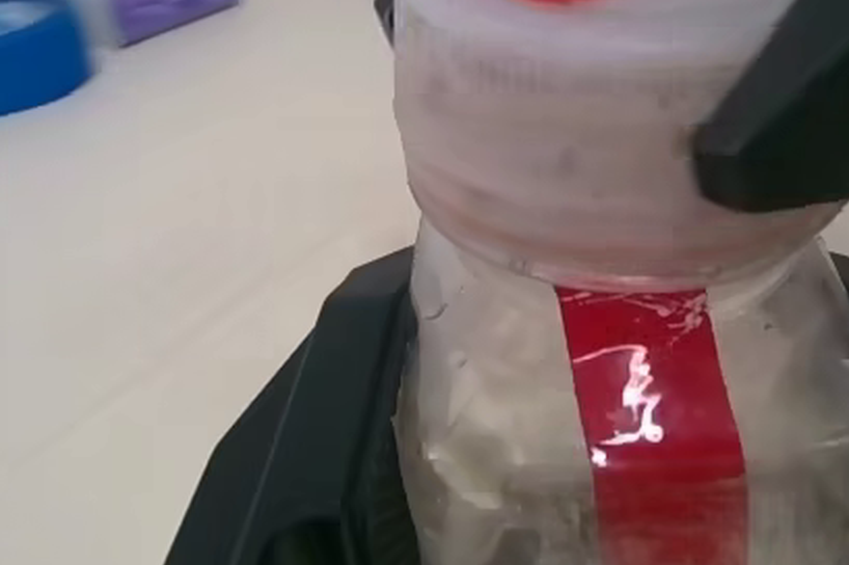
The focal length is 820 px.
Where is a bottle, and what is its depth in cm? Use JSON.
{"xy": [644, 416], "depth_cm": 6.0}
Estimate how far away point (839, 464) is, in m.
0.062
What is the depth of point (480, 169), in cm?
6.0
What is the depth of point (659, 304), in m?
0.063
